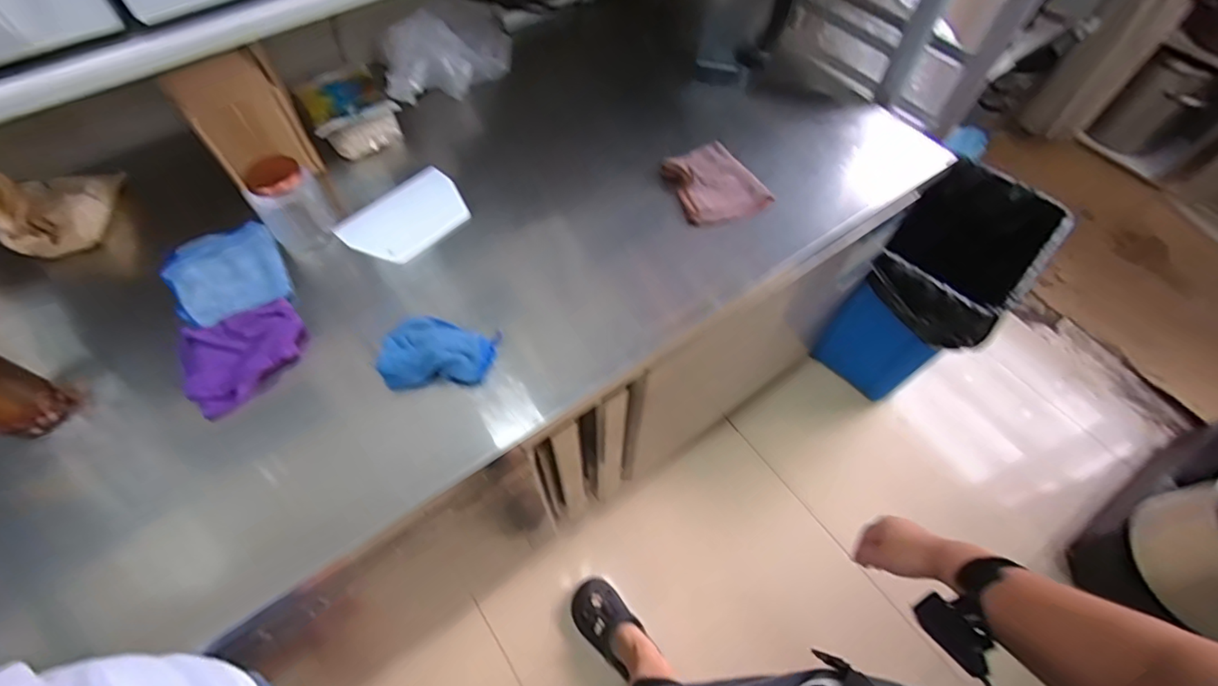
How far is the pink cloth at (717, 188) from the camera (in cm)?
86.5
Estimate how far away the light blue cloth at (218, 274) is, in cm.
74.0
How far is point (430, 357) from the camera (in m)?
0.660
